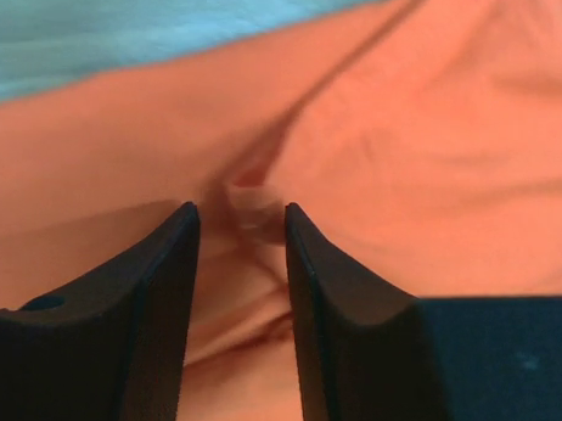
Fingertips to the orange t-shirt at (450, 125), what's the distance?
Answer:
9.2 cm
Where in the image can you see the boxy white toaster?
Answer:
No boxy white toaster in view, so I can't say.
